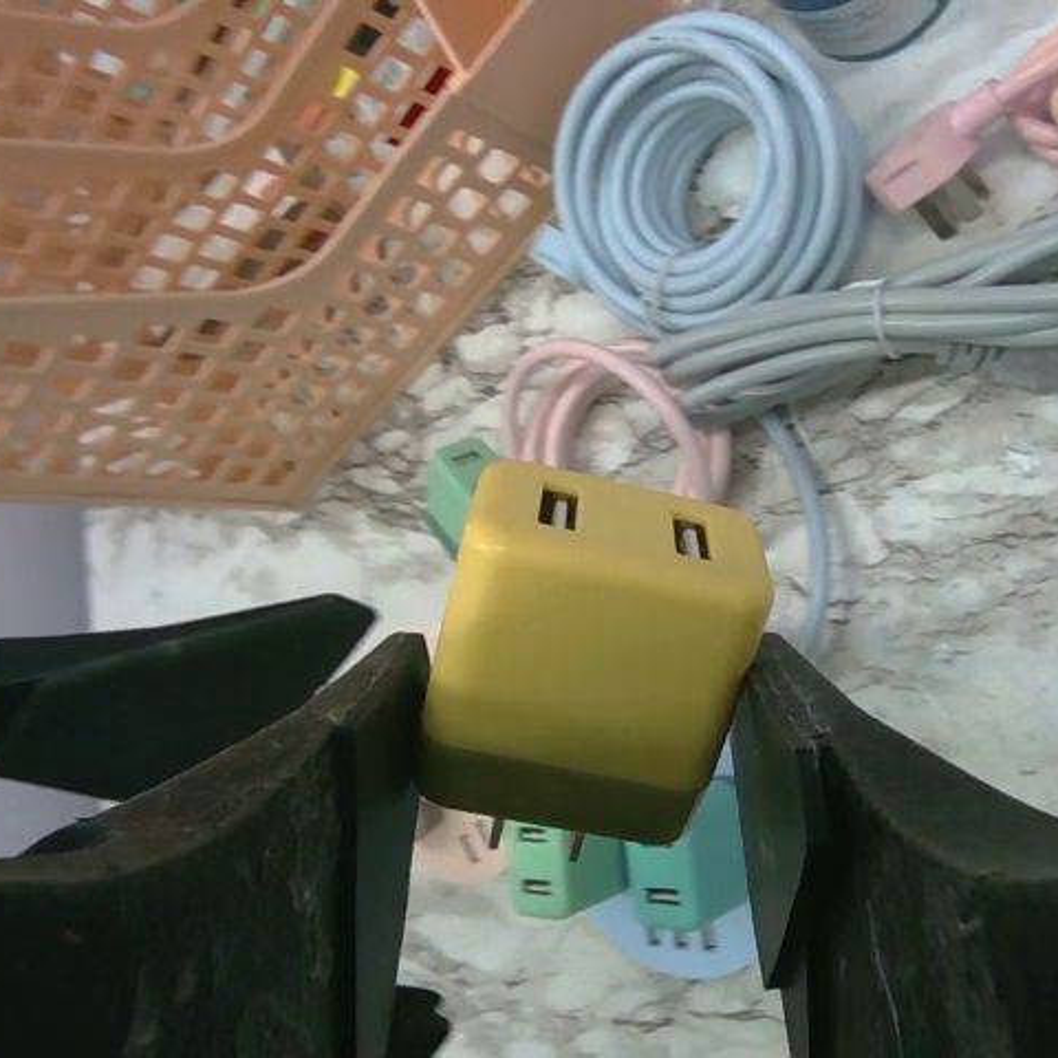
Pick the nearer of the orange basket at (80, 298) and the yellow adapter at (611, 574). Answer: The yellow adapter.
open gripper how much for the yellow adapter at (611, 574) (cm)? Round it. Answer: 4 cm.
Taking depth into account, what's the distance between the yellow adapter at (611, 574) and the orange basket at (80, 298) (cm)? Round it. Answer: 30 cm.
